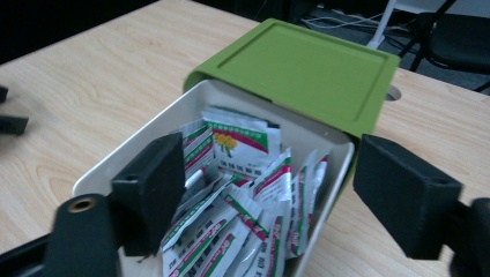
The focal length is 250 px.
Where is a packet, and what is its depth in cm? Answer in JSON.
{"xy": [245, 136], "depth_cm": 20.6}
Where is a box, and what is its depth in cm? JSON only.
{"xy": [291, 75], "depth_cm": 20.6}
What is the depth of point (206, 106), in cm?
21.9
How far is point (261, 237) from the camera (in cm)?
16.2
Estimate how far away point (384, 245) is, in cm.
24.0
